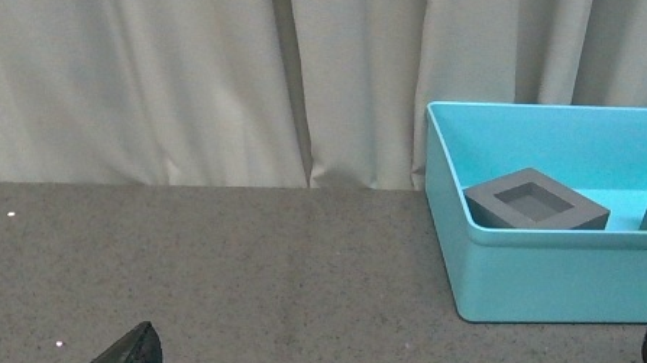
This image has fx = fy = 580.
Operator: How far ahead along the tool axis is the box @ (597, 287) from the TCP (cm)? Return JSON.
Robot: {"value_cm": 29.3}
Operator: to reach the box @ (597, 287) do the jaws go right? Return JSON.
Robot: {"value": true}
